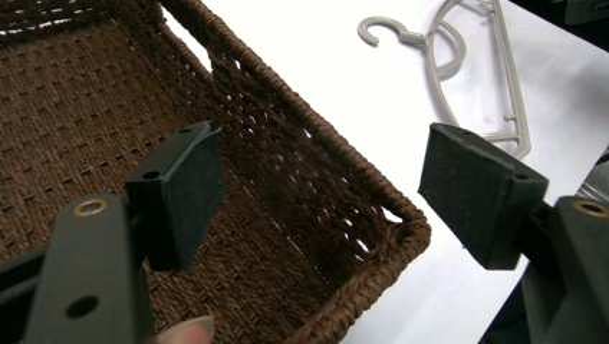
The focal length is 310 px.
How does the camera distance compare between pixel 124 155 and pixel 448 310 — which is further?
pixel 124 155

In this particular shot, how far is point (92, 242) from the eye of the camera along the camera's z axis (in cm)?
6.3

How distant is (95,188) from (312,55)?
24.8 cm

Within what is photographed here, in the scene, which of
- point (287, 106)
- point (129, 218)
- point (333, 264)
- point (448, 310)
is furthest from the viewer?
point (448, 310)

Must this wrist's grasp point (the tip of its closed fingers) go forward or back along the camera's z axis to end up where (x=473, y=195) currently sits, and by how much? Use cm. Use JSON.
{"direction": "back", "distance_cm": 1.8}

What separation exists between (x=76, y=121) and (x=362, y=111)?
0.825 ft

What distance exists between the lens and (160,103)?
0.273 m

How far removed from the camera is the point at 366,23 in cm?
39.8

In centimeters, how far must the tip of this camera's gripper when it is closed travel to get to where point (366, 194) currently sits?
3.3

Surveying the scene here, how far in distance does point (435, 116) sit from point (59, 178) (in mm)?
337

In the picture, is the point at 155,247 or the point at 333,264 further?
the point at 333,264

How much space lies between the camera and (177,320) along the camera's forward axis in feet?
0.609

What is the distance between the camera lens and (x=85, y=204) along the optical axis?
7.5 cm

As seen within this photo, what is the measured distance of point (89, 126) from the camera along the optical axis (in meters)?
0.249

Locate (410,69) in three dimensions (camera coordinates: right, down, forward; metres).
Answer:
(0.123, -0.121, 0.364)

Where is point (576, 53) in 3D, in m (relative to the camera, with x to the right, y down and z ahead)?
(0.398, -0.174, 0.453)

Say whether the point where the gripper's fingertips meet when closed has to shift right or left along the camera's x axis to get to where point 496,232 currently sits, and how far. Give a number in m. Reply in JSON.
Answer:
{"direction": "right", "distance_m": 0.046}

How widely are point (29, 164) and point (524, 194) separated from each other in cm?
29.3

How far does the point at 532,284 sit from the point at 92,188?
25.3cm

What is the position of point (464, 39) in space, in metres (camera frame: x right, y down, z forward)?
(0.218, -0.182, 0.422)

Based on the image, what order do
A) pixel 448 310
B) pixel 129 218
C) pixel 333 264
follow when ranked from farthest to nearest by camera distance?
pixel 448 310, pixel 333 264, pixel 129 218

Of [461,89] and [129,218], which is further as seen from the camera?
[461,89]

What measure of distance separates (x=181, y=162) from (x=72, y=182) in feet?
0.627

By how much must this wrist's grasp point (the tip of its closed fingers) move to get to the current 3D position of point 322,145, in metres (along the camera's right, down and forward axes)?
(0.003, -0.007, 0.028)

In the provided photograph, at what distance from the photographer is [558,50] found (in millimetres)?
449

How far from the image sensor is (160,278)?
0.645 feet

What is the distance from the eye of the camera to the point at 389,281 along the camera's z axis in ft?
0.331
